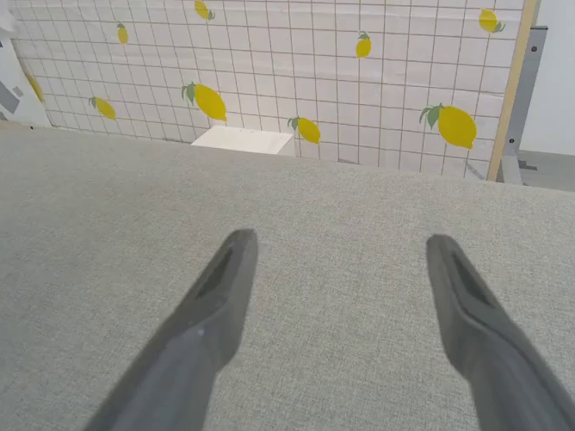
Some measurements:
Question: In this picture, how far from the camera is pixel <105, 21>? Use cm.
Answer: 105 cm.

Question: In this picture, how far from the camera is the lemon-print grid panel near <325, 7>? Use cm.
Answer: 83 cm.

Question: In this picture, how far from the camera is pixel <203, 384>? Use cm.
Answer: 8 cm.

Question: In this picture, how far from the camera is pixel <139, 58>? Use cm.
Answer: 107 cm.

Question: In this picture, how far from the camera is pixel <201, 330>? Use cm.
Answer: 8 cm.

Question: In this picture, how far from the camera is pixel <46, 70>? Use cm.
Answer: 122 cm.

